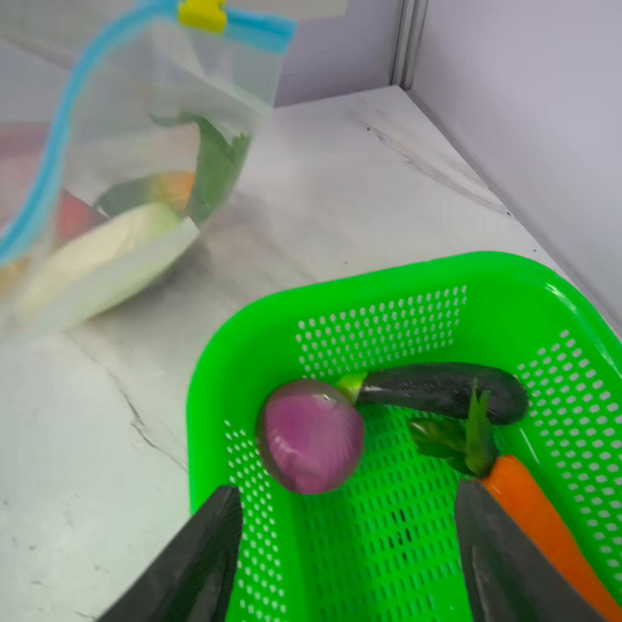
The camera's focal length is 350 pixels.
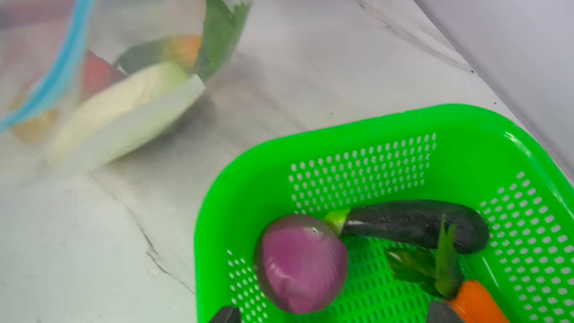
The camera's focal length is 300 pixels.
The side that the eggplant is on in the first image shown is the right.
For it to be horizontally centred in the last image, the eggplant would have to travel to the left.
